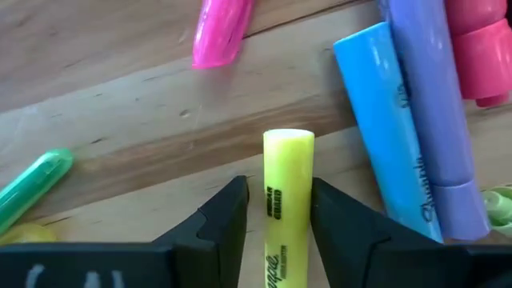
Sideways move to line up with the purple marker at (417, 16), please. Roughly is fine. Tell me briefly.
Best guess: 3 cm right.
